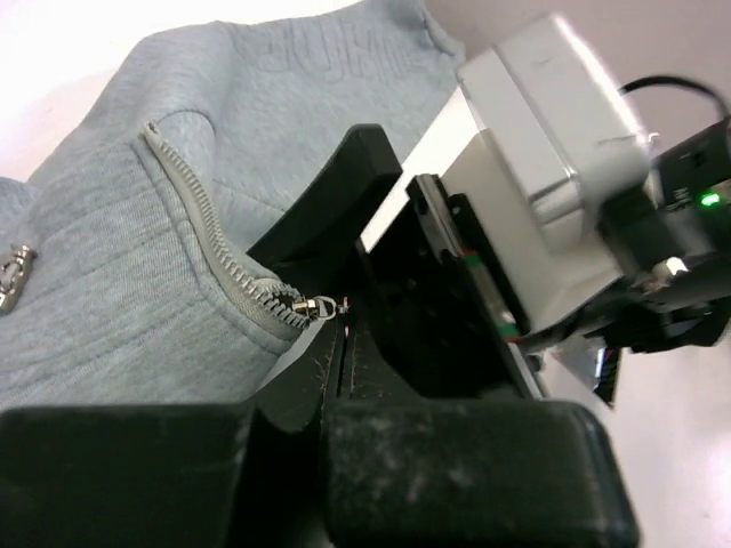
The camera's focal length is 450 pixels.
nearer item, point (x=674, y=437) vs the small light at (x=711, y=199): The small light at (x=711, y=199).
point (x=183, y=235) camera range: 0.159 meters.
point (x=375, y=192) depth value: 0.147 meters.
